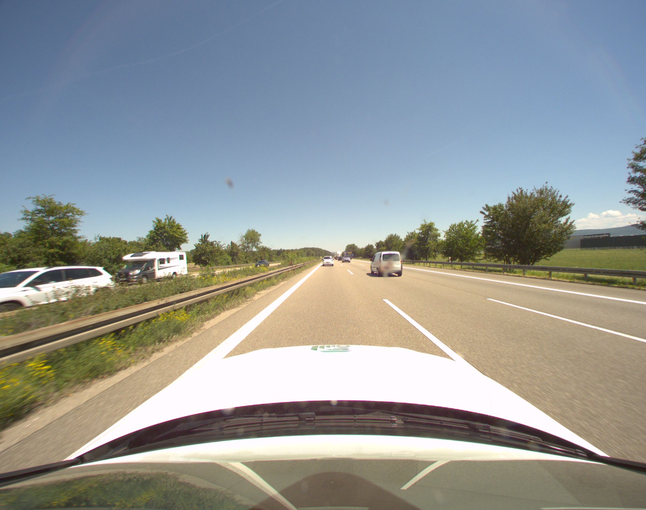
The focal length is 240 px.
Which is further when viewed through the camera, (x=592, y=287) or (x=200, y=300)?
(x=592, y=287)

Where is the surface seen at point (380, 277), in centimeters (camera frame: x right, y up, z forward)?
(374, -163, 1700)

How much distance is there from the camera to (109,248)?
92.5ft

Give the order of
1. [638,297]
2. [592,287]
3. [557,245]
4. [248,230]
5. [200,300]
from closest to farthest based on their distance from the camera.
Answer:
[200,300]
[638,297]
[592,287]
[557,245]
[248,230]

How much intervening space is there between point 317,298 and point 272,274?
581cm

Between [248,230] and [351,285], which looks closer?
[351,285]

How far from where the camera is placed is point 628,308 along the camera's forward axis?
6430mm

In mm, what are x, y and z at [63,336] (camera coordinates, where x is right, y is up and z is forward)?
(-3360, -1044, 3074)

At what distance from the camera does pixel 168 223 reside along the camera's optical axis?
126 feet

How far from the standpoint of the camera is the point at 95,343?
3464mm

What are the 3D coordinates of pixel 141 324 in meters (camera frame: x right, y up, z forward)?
(-3.30, -1.25, 4.30)

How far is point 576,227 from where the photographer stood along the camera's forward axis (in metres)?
19.2

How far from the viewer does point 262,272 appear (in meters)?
13.4

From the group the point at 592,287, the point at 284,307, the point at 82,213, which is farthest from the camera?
the point at 82,213

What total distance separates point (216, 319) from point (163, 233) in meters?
39.3

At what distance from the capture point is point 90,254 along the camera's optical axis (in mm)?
25932

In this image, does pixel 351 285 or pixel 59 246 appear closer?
pixel 351 285

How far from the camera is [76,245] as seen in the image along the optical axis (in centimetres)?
2401

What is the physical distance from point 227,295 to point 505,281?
1422 centimetres

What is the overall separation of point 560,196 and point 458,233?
556 inches

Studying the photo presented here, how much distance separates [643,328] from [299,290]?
9.61 meters

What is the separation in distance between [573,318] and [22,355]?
9475 mm

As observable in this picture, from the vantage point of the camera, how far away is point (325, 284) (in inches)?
516
